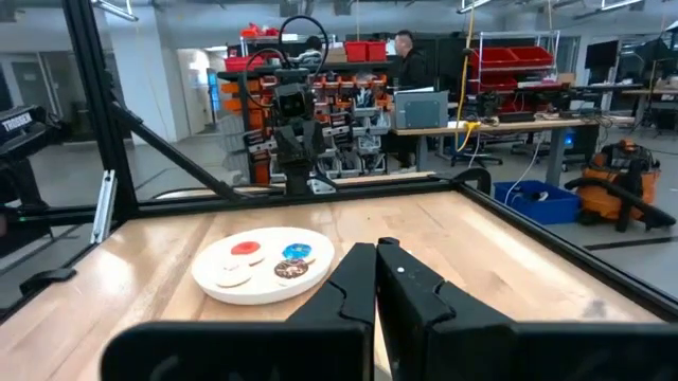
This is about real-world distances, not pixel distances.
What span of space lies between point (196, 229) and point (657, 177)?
2.860 metres

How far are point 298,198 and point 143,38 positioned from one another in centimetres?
496.4

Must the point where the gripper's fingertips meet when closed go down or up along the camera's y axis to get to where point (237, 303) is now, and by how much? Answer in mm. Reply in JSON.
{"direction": "down", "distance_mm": 115}

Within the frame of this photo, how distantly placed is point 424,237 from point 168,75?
504.4 cm

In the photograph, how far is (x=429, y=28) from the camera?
4771 mm

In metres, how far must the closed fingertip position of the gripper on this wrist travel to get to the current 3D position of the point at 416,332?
0.045

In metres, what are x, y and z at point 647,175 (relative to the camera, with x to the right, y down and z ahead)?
(2.016, -0.111, 2.232)

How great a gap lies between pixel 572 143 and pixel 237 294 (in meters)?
3.945

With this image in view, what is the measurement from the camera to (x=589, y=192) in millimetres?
2380

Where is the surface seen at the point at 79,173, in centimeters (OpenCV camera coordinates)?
(-276.6, -20.1, 358.3)

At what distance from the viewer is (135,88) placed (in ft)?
15.024

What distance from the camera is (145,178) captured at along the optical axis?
11.194ft

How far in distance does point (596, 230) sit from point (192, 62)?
16.334ft

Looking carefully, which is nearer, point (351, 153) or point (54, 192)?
point (351, 153)

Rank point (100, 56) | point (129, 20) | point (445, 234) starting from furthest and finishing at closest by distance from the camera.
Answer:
1. point (129, 20)
2. point (100, 56)
3. point (445, 234)

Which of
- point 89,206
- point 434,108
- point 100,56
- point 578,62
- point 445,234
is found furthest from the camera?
point 578,62

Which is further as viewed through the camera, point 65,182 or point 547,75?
point 547,75

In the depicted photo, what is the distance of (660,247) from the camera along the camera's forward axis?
206.0 cm

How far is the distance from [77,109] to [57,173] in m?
1.125

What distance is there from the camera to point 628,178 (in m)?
2.223

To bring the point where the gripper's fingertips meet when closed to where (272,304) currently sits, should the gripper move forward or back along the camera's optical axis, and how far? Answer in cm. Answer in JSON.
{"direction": "forward", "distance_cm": 30.2}

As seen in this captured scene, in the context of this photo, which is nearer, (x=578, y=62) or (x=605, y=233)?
(x=605, y=233)

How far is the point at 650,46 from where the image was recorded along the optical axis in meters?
4.365

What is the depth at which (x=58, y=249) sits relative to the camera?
2.491 m

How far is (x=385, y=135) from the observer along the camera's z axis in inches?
91.97

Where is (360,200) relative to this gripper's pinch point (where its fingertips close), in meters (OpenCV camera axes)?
(0.031, 0.000, 0.645)

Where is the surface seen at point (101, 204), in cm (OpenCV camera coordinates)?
(-45.1, 2.4, 63.7)
